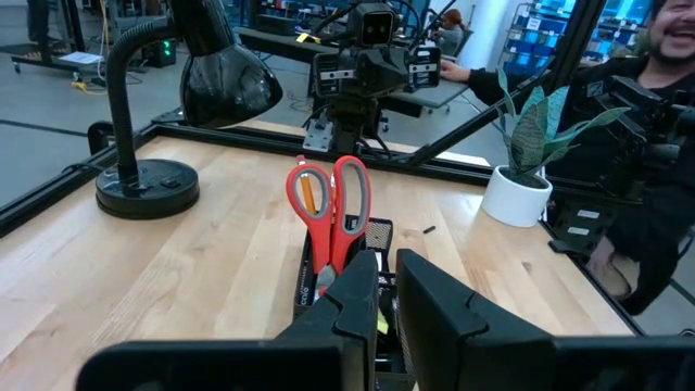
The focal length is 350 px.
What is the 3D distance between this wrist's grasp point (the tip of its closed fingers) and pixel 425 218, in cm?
46.4

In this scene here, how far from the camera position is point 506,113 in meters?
0.598

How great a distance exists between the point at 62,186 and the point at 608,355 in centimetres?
58.0

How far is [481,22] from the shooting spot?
4.264 metres

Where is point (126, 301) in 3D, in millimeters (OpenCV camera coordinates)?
(-214, 98, 333)

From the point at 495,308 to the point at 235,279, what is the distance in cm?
35.5

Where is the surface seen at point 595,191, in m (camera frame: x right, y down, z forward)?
(0.516, -0.016, 0.733)

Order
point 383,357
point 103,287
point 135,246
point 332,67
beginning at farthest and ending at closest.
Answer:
point 332,67, point 135,246, point 103,287, point 383,357

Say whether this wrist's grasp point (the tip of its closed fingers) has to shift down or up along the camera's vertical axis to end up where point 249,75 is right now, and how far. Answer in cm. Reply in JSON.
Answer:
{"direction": "up", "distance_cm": 16.6}

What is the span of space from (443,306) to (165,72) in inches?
193.03

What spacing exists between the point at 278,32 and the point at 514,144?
0.934 m

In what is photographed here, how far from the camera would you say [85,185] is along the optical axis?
486mm

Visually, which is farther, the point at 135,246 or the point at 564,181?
the point at 564,181

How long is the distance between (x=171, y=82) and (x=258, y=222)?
13.299 feet

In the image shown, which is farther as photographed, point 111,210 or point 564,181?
point 564,181

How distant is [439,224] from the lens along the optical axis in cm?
55.4

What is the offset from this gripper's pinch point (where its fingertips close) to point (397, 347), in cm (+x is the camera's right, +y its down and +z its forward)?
(3.3, 11.5, 20.8)

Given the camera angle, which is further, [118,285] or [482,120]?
[482,120]

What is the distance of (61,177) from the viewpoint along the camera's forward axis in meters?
0.463

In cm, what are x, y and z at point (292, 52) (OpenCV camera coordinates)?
(-18.8, -47.8, 114.4)

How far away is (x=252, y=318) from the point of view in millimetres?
338

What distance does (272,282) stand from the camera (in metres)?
0.385

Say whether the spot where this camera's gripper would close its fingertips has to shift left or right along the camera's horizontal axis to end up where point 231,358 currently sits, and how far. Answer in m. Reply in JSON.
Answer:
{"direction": "left", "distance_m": 0.022}

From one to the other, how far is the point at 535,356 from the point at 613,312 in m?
0.513

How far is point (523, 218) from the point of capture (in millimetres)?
573

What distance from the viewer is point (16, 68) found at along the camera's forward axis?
3.363 m

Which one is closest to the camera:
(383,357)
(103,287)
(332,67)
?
(383,357)
